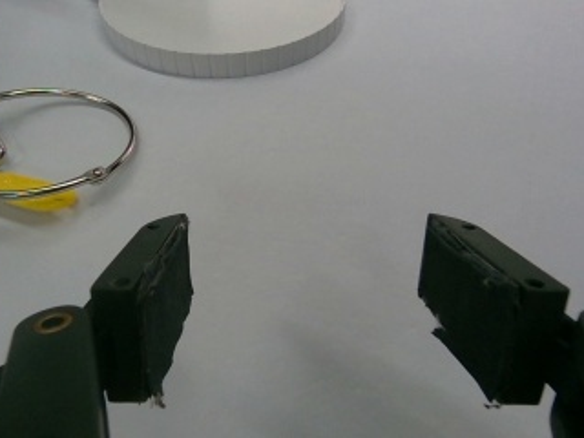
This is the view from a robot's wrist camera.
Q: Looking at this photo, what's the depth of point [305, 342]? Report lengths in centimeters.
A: 14.2
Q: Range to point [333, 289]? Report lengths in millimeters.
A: 155
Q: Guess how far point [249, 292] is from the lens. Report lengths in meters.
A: 0.152
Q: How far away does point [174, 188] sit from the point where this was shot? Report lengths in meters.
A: 0.181
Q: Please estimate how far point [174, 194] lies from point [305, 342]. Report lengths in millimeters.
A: 88
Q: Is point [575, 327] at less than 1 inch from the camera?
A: No.
